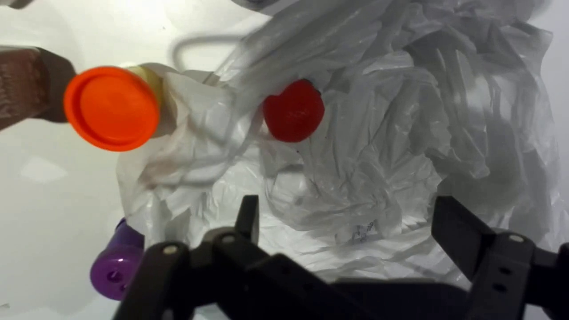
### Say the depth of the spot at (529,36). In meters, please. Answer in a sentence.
From the lens, the spot at (529,36) is about 0.246 meters away.

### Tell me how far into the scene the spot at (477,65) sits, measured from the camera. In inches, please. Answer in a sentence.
The spot at (477,65) has a depth from the camera of 9.8 inches.

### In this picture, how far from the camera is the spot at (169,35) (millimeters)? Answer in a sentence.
Along the camera's viewing axis, the spot at (169,35) is 226 millimeters out.

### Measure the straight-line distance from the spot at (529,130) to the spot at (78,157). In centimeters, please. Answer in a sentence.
The segment joining the spot at (529,130) and the spot at (78,157) has a length of 36.6 centimeters.

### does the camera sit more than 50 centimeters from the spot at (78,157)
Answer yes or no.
no

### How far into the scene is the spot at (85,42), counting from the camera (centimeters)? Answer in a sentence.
Seen from the camera, the spot at (85,42) lies at a depth of 22.3 centimeters.

